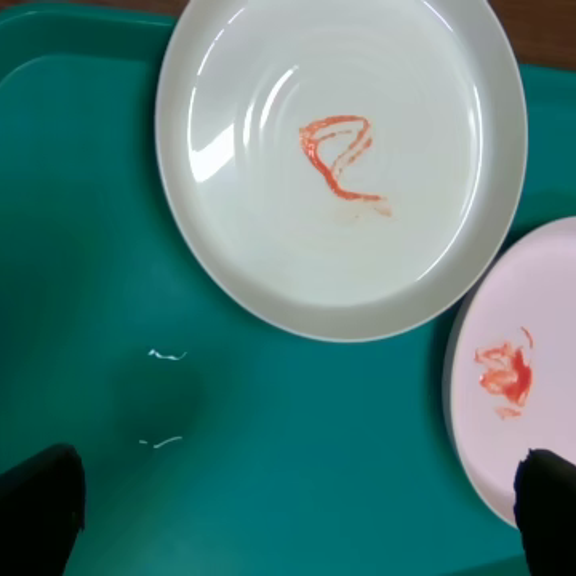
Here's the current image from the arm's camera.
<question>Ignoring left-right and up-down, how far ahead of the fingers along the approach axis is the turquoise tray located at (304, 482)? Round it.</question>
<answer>Approximately 0.12 metres.</answer>
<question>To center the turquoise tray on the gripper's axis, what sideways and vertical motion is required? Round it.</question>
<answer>Move 0.00 metres right and 0.13 metres down.</answer>
